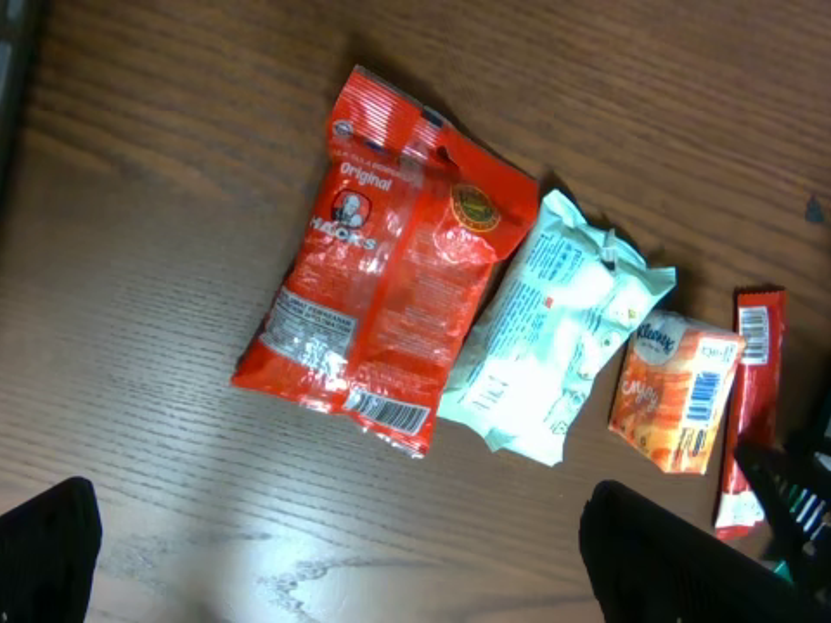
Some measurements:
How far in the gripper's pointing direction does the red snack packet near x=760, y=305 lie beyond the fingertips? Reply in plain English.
Along where the gripper points, the separation between its tips and the red snack packet near x=760, y=305 is 21.7 centimetres.

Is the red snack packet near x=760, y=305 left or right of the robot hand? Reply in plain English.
Aligning the TCP with the red snack packet near x=760, y=305 requires a shift to the right.

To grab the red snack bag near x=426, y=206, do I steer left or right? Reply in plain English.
To line up with the red snack bag near x=426, y=206, the gripper must shift right.

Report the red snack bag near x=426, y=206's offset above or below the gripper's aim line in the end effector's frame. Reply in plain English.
To bring the jaws onto the red snack bag near x=426, y=206 vertically in the wrist view, the gripper should travel 0.2 centimetres up.

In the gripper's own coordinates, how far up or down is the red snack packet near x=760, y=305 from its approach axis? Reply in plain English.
The gripper's vertical error to the red snack packet near x=760, y=305, expressed in its own frame, is 6.4 centimetres down.

